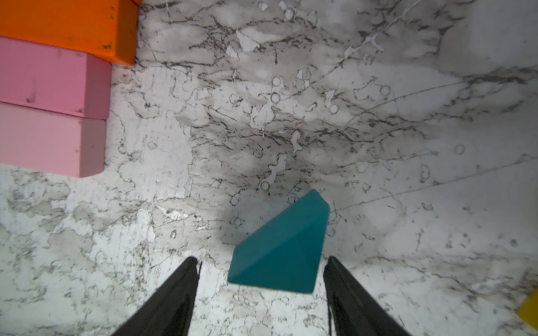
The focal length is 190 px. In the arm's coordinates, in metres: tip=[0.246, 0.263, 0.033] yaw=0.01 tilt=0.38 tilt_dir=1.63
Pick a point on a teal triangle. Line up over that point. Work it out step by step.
Teal triangle: pixel (275, 260)
Spot straight below the gripper: (264, 272)
Error right in the picture ≈ 0.005 m
Error up in the picture ≈ 0.010 m
Picture right, in the arm's axes = (cos(yaw), sin(yaw)) = (cos(0.01), sin(0.01)) = (1.000, 0.010)
Picture up, in the arm's axes = (-sin(yaw), cos(yaw)) = (-0.010, 1.000)
Move = error right · picture right + error up · picture up = 0.005 · (1.000, 0.010) + 0.010 · (-0.010, 1.000) = (0.005, 0.010) m
Target = tip + move = (0.246, 0.263) + (0.005, 0.010) = (0.251, 0.273) m
Length of the move = √(0.005² + 0.010²) = 0.011 m
Already lined up (within 0.02 m)? 0.011 < 0.02, so yes
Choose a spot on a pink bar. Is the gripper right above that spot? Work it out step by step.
Pink bar: pixel (51, 78)
Spot straight below the gripper: (264, 272)
Error right in the picture ≈ -0.105 m
Error up in the picture ≈ 0.088 m
Picture right, in the arm's axes = (cos(yaw), sin(yaw)) = (cos(0.01), sin(0.01)) = (1.000, 0.010)
Picture up, in the arm's axes = (-sin(yaw), cos(yaw)) = (-0.010, 1.000)
Move = error right · picture right + error up · picture up = -0.105 · (1.000, 0.010) + 0.088 · (-0.010, 1.000) = (-0.106, 0.087) m
Target = tip + move = (0.246, 0.263) + (-0.106, 0.087) = (0.140, 0.350) m
Length of the move = √((-0.106)² + 0.087²) = 0.137 m
Lined up (within 0.02 m)? 0.137 ≥ 0.02, so no
